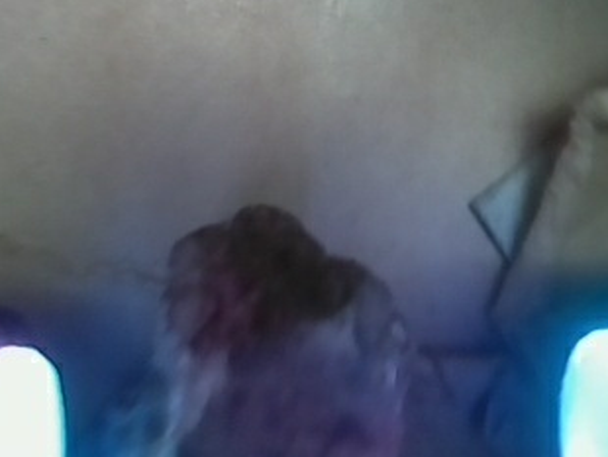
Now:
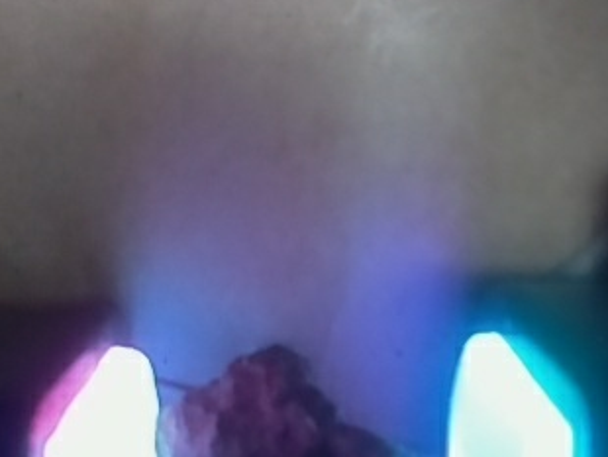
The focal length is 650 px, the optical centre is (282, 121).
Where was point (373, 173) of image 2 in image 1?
[331, 105]
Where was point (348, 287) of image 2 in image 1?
[311, 200]
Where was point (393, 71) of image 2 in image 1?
[346, 21]
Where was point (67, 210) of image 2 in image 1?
[81, 132]
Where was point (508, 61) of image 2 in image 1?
[442, 14]
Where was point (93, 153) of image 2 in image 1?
[102, 86]
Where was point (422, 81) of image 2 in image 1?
[370, 29]
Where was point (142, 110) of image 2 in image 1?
[142, 51]
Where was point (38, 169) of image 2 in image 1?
[58, 98]
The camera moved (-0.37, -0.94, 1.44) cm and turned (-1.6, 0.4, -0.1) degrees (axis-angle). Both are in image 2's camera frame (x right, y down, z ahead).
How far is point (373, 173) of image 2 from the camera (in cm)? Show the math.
Same point in image 1: (331, 105)
Lens distortion: small
Without the rotation = (331, 105) rotated by (1.6, -0.4, 0.1) degrees = (327, 87)
Disparity in y = 87 - 173 = -86 px
Pixels from centre = 87 - 121 = -34 px
Depth = (focal length * move down - pixels from centre * move ahead) / disparity = (650 * (-0.94) - (-34) * 1.44) / (-86) = (-611 - (-48.96)) / (-86) = -562.04 / (-86) = 6.5 cm
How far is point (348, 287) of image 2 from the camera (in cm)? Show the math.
Same point in image 1: (311, 200)
Lens distortion: small
Without the rotation = (311, 200) rotated by (1.6, -0.4, 0.1) degrees = (306, 182)
Disparity in y = 182 - 287 = -105 px
Pixels from centre = 182 - 121 = 61 px
Depth = (focal length * move down - pixels from centre * move ahead) / disparity = (650 * (-0.94) - 61 * 1.44) / (-105) = (-611 - 87.84) / (-105) = -698.84 / (-105) = 6.7 cm
